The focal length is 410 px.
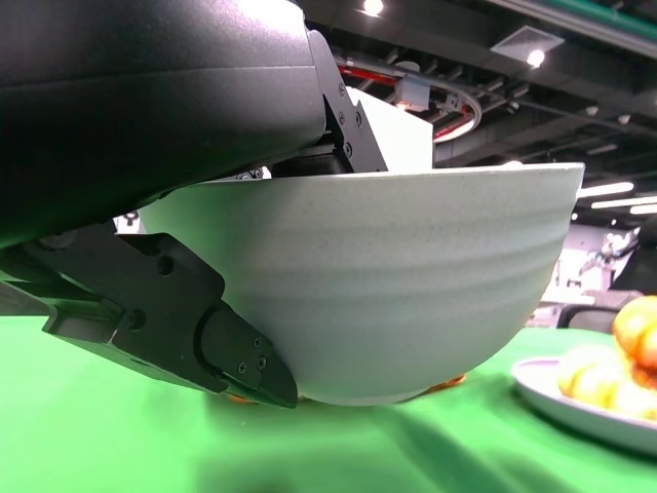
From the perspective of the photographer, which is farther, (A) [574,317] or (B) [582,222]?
(B) [582,222]

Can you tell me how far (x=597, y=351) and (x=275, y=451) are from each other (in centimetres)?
30.2

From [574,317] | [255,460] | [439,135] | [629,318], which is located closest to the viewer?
[255,460]

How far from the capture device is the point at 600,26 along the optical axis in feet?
11.063

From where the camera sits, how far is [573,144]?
5743 mm

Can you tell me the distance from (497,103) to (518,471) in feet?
18.923

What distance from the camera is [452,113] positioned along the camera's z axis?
5.848m

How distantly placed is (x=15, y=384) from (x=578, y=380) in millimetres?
457

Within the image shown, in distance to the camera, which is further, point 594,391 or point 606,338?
point 606,338

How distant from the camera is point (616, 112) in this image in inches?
193.79

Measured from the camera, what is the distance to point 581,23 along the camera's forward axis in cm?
334.1

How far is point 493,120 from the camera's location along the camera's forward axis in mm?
5762

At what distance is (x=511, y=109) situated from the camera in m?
5.359

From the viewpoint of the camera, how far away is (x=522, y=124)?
17.775 ft

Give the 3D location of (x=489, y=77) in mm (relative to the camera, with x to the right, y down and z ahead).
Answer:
(1924, -2119, 4988)

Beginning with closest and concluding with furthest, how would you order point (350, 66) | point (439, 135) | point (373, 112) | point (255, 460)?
point (255, 460), point (373, 112), point (350, 66), point (439, 135)

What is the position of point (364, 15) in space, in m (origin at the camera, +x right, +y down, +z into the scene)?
(0.279, -2.164, 3.735)

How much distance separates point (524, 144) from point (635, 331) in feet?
20.511

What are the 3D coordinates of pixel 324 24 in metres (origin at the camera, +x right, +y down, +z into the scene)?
(-0.101, -2.194, 3.931)

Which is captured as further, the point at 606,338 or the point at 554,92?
the point at 554,92

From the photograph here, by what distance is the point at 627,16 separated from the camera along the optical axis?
342.9 cm

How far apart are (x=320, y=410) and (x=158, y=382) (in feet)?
0.470

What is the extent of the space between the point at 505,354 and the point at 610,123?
5750 millimetres
